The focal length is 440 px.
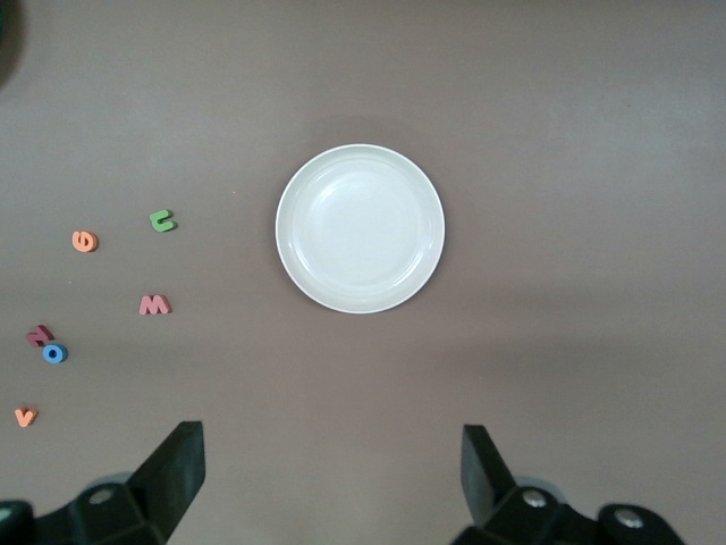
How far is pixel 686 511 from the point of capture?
604 mm

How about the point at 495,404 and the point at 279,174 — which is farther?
the point at 495,404

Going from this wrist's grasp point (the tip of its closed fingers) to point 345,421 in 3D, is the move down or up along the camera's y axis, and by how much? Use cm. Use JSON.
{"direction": "down", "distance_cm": 13.7}

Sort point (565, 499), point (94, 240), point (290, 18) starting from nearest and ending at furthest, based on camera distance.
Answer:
point (290, 18)
point (94, 240)
point (565, 499)

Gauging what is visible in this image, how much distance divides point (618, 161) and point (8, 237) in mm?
755

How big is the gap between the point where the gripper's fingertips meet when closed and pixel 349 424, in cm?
44.4

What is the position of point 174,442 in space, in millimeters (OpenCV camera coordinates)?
(-58, 51, 132)

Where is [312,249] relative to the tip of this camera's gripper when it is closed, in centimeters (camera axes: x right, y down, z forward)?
(-5.4, -9.0, 37.4)

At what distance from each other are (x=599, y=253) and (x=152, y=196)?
0.556 meters

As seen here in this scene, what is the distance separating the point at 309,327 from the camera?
0.562 m

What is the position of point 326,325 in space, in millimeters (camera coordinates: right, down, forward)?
(-51, 65, 561)

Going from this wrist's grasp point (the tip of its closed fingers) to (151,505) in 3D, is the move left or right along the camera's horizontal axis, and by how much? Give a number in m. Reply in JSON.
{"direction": "left", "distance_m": 0.045}

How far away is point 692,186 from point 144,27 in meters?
0.676

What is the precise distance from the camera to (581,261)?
546 mm

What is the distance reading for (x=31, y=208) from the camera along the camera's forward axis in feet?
1.750

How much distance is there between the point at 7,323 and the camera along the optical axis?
1.836 ft

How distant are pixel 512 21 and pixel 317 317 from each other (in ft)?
1.372

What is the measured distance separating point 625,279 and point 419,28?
39.6 centimetres

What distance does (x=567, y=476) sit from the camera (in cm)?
59.8

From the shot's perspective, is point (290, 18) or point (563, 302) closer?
point (290, 18)

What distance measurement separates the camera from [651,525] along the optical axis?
0.304 feet

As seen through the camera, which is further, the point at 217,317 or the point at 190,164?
the point at 217,317

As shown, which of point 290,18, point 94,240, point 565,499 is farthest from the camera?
point 565,499

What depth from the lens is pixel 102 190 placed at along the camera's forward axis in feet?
1.738

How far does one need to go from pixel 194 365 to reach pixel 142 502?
49.2cm

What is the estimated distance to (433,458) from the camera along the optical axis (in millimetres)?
594

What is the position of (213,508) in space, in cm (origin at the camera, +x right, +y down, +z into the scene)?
(-21.3, 32.8, 61.1)
